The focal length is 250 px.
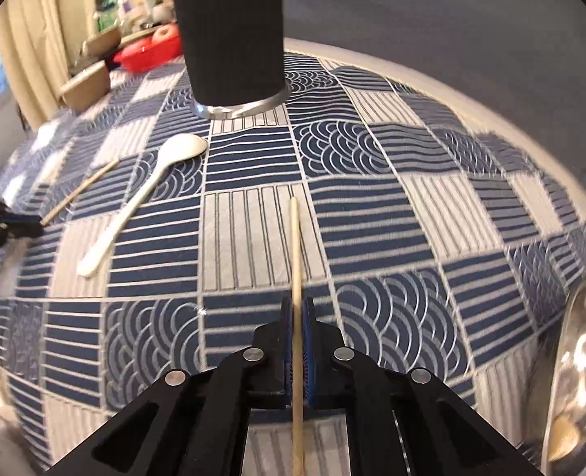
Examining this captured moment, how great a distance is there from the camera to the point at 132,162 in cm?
20.1

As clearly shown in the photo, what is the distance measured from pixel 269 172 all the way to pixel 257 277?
0.276ft

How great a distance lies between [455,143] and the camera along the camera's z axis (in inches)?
8.30

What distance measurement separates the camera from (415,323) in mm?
123

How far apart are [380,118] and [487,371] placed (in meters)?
0.240

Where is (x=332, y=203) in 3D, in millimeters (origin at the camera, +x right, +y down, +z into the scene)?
(26, -23, 167)

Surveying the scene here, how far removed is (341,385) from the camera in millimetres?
65

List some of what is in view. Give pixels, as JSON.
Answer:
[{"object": "shiny metal bowl", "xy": [582, 380]}]

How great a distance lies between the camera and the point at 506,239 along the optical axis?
151 mm

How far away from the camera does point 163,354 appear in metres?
0.115

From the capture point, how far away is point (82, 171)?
0.204 meters

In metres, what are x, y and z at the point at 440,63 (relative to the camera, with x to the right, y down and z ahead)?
(0.224, -0.267, 0.263)

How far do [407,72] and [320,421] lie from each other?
0.444m

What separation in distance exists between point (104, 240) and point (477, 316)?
26.3 centimetres

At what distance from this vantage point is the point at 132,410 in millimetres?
46

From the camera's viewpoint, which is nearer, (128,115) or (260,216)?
(260,216)

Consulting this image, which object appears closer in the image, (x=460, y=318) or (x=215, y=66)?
(x=460, y=318)

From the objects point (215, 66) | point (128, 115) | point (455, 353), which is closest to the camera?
point (455, 353)
